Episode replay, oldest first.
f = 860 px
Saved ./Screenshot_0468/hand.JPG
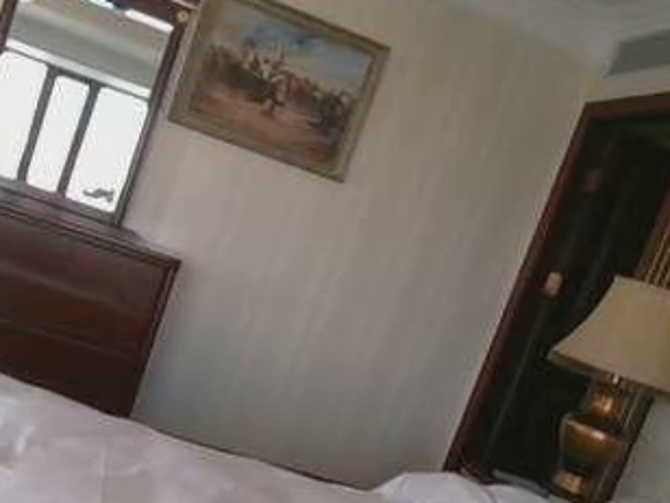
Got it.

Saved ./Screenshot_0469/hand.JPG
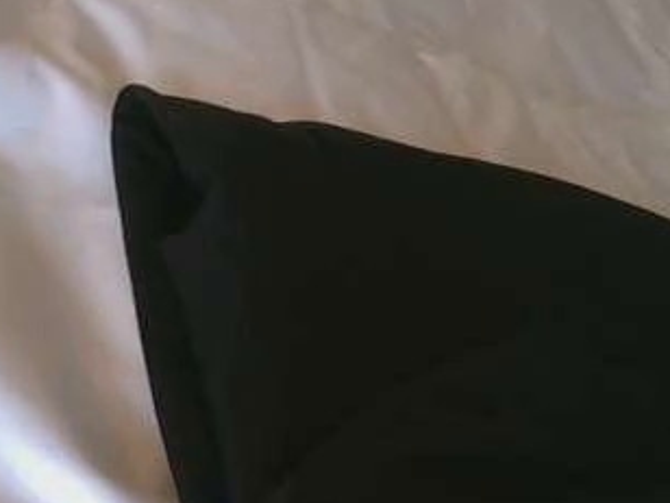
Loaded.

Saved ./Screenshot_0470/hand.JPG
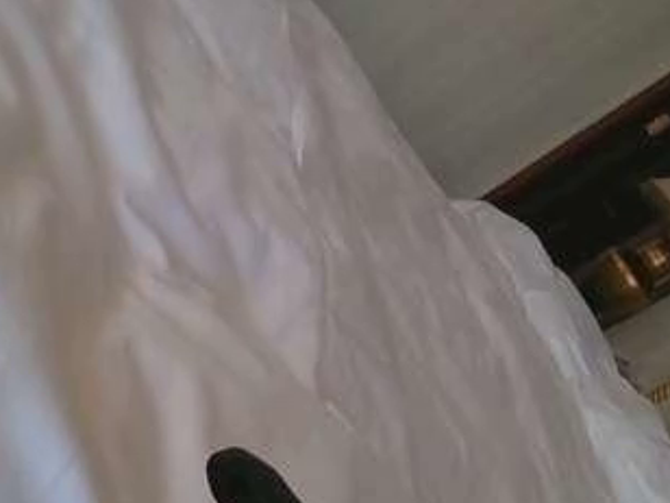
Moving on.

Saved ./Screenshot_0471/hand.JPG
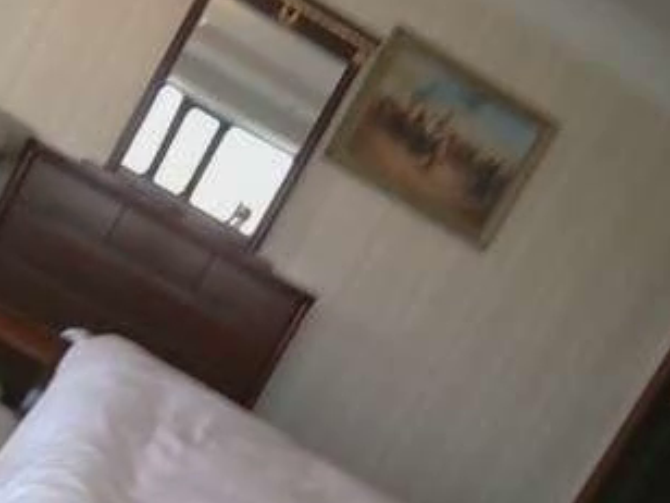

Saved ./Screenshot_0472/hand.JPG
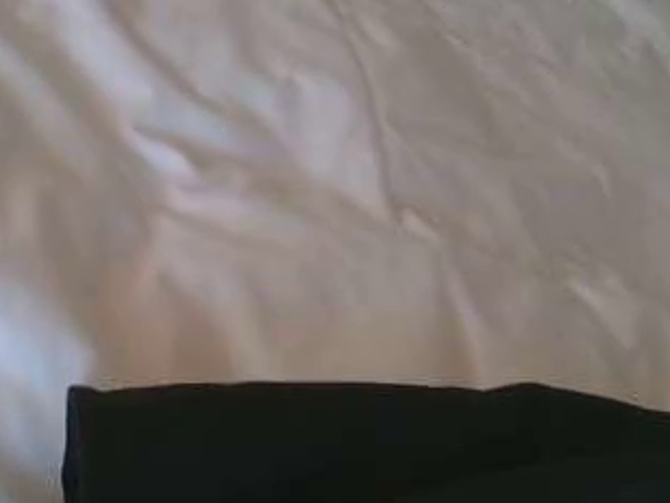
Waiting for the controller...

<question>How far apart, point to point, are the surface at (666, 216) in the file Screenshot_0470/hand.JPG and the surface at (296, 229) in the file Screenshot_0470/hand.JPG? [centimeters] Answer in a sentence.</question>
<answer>The actual distance between the surface at (666, 216) in the file Screenshot_0470/hand.JPG and the surface at (296, 229) in the file Screenshot_0470/hand.JPG is close to 236 cm.</answer>
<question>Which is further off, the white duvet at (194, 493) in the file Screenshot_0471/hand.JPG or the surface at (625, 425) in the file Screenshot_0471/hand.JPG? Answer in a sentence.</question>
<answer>Of the pair the white duvet at (194, 493) in the file Screenshot_0471/hand.JPG and the surface at (625, 425) in the file Screenshot_0471/hand.JPG, the one farther out is the surface at (625, 425) in the file Screenshot_0471/hand.JPG.</answer>
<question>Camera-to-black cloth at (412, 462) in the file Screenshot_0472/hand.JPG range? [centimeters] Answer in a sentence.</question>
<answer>The camera depth at the black cloth at (412, 462) in the file Screenshot_0472/hand.JPG is 27 cm.</answer>
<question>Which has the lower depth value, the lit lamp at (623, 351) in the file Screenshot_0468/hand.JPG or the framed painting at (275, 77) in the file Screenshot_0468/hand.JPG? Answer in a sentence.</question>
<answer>In the depth comparison of the lit lamp at (623, 351) in the file Screenshot_0468/hand.JPG and the framed painting at (275, 77) in the file Screenshot_0468/hand.JPG, the closer one is the lit lamp.</answer>
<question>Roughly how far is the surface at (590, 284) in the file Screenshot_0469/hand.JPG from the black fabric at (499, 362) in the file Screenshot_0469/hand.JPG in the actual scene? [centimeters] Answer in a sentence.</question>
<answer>Taking depth into account, the surface at (590, 284) in the file Screenshot_0469/hand.JPG and the black fabric at (499, 362) in the file Screenshot_0469/hand.JPG are 8 cm apart.</answer>
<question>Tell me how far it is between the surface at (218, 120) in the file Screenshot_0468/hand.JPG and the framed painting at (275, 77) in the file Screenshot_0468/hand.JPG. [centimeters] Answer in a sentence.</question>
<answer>Going straight from the surface at (218, 120) in the file Screenshot_0468/hand.JPG to the framed painting at (275, 77) in the file Screenshot_0468/hand.JPG covers 30 cm.</answer>
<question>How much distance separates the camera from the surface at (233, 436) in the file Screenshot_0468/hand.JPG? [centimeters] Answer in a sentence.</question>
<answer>From where the picture was taken, the surface at (233, 436) in the file Screenshot_0468/hand.JPG is about 380 cm away.</answer>
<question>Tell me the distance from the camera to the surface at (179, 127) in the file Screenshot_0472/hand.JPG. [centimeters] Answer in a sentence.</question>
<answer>The image puts the surface at (179, 127) in the file Screenshot_0472/hand.JPG at a depth of 42 cm.</answer>
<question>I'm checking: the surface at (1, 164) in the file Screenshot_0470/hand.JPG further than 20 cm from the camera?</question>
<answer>Yes</answer>
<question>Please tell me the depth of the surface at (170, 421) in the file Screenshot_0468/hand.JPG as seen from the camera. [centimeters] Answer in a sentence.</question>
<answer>The surface at (170, 421) in the file Screenshot_0468/hand.JPG sits 371 cm from the camera.</answer>
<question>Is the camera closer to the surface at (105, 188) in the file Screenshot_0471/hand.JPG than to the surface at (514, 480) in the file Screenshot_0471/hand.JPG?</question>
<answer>Yes</answer>
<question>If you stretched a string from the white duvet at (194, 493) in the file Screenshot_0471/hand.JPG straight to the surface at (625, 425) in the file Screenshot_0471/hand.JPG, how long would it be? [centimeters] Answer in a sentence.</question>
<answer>A straight line from the white duvet at (194, 493) in the file Screenshot_0471/hand.JPG to the surface at (625, 425) in the file Screenshot_0471/hand.JPG would be 323 cm long.</answer>
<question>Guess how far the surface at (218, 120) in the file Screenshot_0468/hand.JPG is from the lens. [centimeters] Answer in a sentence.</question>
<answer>The range from the camera to the surface at (218, 120) in the file Screenshot_0468/hand.JPG is 367 cm.</answer>
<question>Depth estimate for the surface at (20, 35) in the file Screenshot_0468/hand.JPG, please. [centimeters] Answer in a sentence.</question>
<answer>The z-distance from the camera to the surface at (20, 35) in the file Screenshot_0468/hand.JPG is 339 cm.</answer>
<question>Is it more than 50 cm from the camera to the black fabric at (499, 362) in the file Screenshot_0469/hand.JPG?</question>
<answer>No</answer>
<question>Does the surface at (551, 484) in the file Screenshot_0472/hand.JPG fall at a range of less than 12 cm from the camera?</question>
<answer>No</answer>
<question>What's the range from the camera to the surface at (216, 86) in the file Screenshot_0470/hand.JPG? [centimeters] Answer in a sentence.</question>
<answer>From the lens, the surface at (216, 86) in the file Screenshot_0470/hand.JPG is about 59 cm away.</answer>
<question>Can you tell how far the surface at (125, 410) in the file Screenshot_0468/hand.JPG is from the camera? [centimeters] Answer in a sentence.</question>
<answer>The distance from the camera to the surface at (125, 410) in the file Screenshot_0468/hand.JPG comes out to 320 cm.</answer>
